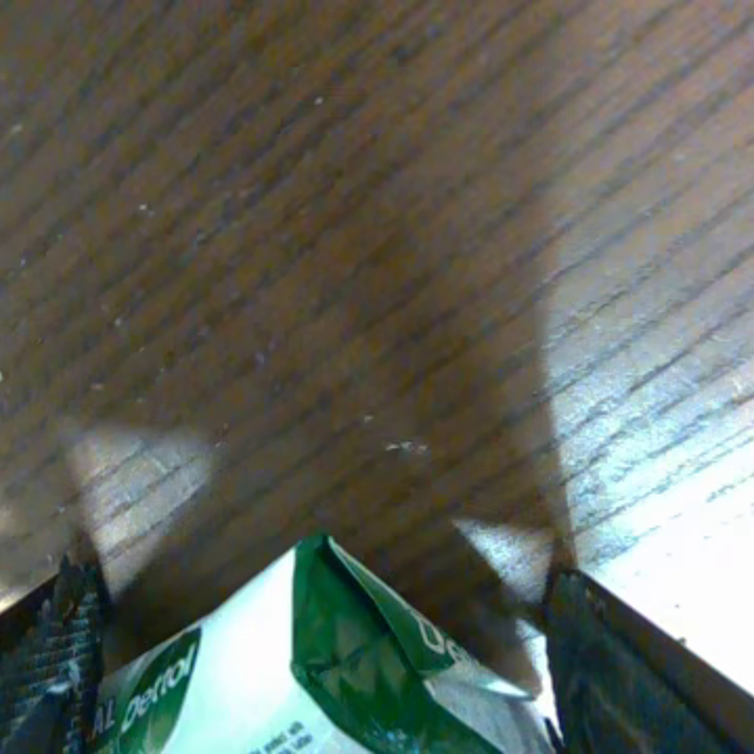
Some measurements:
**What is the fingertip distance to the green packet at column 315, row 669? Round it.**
The green packet at column 315, row 669 is 0.03 m away.

